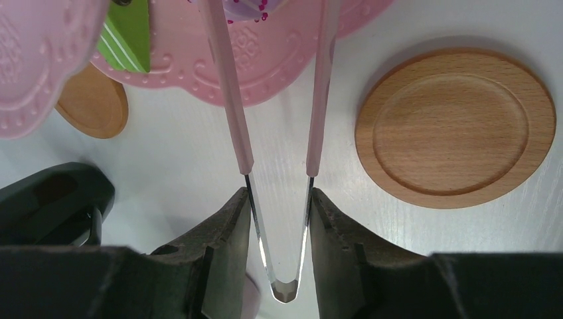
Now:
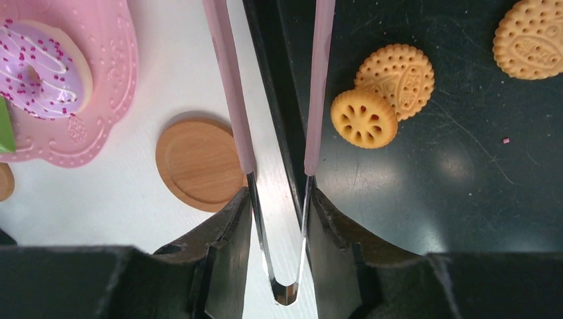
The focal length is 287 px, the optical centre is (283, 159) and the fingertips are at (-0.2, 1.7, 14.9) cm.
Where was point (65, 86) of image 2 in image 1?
out of view
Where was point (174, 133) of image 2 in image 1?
[424, 71]
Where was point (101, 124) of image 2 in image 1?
[294, 42]
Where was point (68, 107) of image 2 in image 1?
[264, 4]
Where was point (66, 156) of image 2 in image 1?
[221, 88]
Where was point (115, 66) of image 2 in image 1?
out of view
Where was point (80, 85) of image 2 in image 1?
out of view
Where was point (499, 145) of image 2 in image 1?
out of view
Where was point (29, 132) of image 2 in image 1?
[169, 47]
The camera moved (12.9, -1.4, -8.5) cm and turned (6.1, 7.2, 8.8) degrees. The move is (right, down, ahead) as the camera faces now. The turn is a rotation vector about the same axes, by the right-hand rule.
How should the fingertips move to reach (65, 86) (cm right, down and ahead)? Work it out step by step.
Same point in image 1: out of view, so can't triangulate
Depth ≈ 20.0 cm
Right of the camera ≈ -15.4 cm
Down from the camera ≈ -5.2 cm
From the fingertips = (right, down, depth) - fingertips = (-15.4, -5.2, 20.0) - (-0.2, 1.7, 14.9) = (-15.2, -6.9, 5.1) cm
Is that point where the fingertips would close? no
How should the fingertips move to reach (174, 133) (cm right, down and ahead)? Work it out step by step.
Same point in image 1: (424, 71)
Lens distortion: small
Without the rotation = (424, 71) rotated by (-6.1, -7.2, -8.8) degrees = (367, 91)
Disparity in x = 367 - 174 = 193 px
Pixels from centre = 367 - 283 = 84 px
Depth = (focal length * move right - pixels from centre * move ahead) / disparity = (287 * 12.9 - 84 * (-8.5)) / 193 = (3702.3 - (-714)) / 193 = 4416.3 / 193 = 22.9 cm
Right of the camera = (x - centre x) * depth / focal length = (174 - 283) * 22.9 / 287 = -8.7 cm
Down from the camera = (y - centre y) * depth / focal length = (133 - 159) * 22.9 / 287 = -2.1 cm
From the fingertips = (right, down, depth) - fingertips = (-8.7, -2.1, 22.9) - (-0.2, 1.7, 14.9) = (-8.5, -3.8, 8.0) cm
Is that point where the fingertips would close? no
